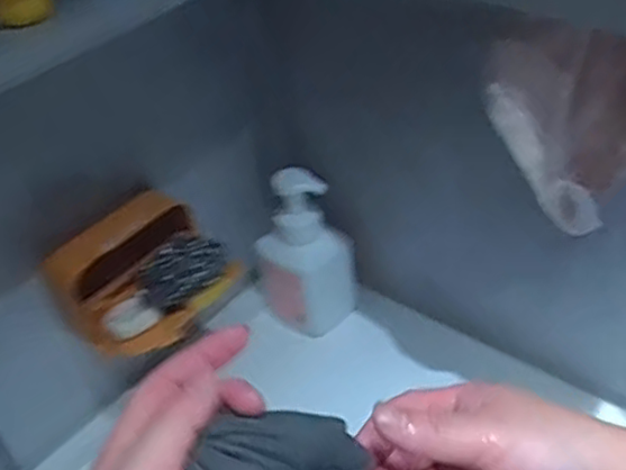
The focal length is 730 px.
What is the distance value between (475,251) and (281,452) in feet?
1.386

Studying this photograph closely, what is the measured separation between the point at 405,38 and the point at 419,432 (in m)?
0.344

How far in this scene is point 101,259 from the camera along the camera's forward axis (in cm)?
58.7

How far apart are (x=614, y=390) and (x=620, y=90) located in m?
0.312

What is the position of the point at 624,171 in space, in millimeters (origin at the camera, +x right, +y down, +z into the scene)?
(214, -44, 500)

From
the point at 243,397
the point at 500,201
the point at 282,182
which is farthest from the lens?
the point at 282,182

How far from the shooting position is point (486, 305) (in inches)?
27.54

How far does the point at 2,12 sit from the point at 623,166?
40.9cm

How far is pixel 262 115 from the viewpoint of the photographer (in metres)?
0.733

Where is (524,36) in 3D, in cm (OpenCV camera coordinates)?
(12.5, -11.7, 43.1)

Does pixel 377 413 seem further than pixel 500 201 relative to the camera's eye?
No

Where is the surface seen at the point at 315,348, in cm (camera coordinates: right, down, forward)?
(0.2, 11.8, 76.2)

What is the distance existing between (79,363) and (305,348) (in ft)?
0.734

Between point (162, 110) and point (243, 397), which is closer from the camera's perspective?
point (243, 397)

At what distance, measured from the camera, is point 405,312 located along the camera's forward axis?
763mm

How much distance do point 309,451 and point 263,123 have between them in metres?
0.486

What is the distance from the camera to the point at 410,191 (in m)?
0.681

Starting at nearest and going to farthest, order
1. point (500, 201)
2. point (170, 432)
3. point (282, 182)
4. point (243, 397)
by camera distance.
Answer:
point (170, 432)
point (243, 397)
point (500, 201)
point (282, 182)

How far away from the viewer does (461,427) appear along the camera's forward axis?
0.306 metres

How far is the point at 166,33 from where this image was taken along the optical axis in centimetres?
62.5

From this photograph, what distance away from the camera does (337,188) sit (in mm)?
730

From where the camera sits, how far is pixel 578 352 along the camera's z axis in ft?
2.157

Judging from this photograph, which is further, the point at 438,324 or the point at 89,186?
the point at 438,324
